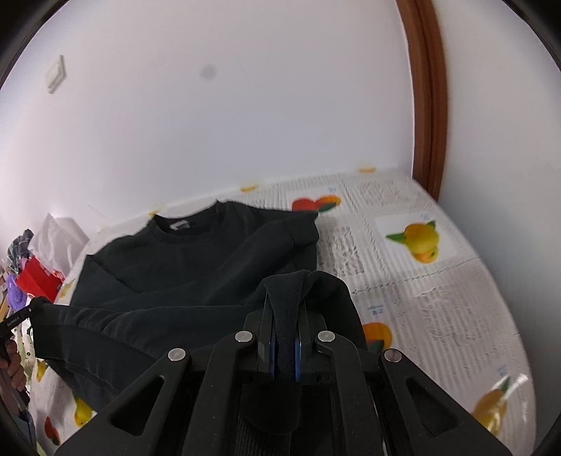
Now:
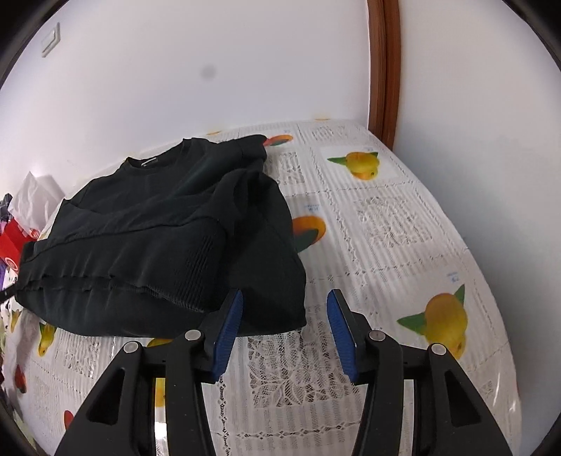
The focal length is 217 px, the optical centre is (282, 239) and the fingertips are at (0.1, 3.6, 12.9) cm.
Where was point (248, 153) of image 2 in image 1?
[300, 240]
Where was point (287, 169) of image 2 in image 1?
[342, 252]
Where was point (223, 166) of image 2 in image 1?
[273, 260]
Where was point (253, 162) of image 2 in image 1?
[305, 249]
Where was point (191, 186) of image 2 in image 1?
[237, 284]
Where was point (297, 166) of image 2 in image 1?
[353, 247]
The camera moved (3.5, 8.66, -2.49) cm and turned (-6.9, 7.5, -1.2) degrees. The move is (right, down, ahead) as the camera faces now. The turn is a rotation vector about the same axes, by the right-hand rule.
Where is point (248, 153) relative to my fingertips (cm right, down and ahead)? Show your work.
In image 1: (300, 240)
Lens distortion: too large to triangulate
Estimated depth ≈ 28.6 cm
Right of the camera ≈ -4.8 cm
Down from the camera ≈ -12.1 cm
Offset = (right, down, depth) − fingertips = (-4.8, -12.1, 28.6) − (0.1, 3.6, 12.9) = (-4.9, -15.7, 15.7) cm
Is that point where the fingertips would close? no
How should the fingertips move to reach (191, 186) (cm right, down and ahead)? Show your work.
In image 1: (237, 284)
Lens distortion: too large to triangulate
Estimated depth ≈ 24.9 cm
Right of the camera ≈ -11.4 cm
Down from the camera ≈ -6.7 cm
Offset = (right, down, depth) − fingertips = (-11.4, -6.7, 24.9) − (0.1, 3.6, 12.9) = (-11.5, -10.3, 12.0) cm
Is that point where the fingertips would close? no
